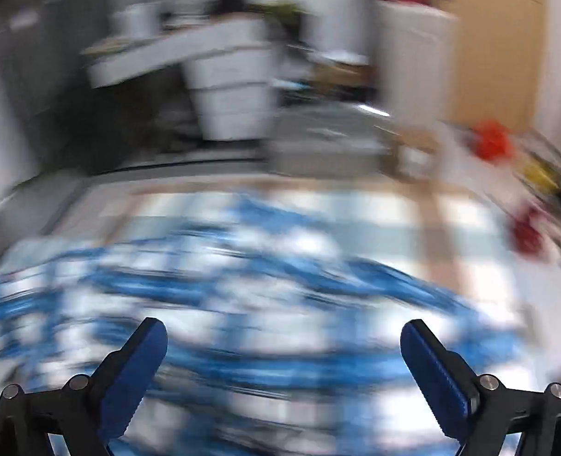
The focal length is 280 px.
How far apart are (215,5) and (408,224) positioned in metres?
1.225

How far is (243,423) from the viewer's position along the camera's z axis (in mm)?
197

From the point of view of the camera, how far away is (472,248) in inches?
11.62

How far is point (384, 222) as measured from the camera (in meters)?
0.351

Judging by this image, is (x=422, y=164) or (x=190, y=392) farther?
(x=422, y=164)

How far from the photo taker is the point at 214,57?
105.8cm

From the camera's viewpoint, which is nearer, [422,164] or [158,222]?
[158,222]

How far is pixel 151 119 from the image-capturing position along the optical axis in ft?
4.649

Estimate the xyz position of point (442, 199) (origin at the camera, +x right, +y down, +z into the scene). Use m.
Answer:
(0.235, -0.043, 0.365)

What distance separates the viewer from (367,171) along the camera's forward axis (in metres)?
1.079

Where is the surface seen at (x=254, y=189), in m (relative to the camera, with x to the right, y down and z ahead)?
(-0.041, -0.062, 0.446)

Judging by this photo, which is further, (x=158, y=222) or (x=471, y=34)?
(x=471, y=34)

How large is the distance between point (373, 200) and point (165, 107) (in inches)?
54.14

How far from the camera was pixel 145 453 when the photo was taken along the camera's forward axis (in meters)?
0.172

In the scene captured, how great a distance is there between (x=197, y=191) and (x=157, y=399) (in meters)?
0.338

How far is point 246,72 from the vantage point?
1104 millimetres

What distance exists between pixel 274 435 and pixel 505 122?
198.8cm
